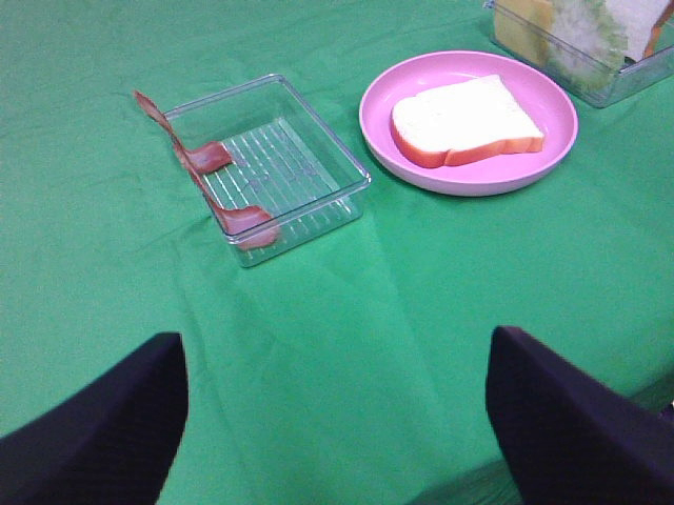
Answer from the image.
Question: If I pad the canvas so the plate located at (503, 173) ends up centred, which side needs no padding, left or right?
Answer: Left.

Question: In a list sorted by decreasing x-coordinate, would an object exactly at the image centre come after or before the plate located at (503, 173)?
Answer: After.

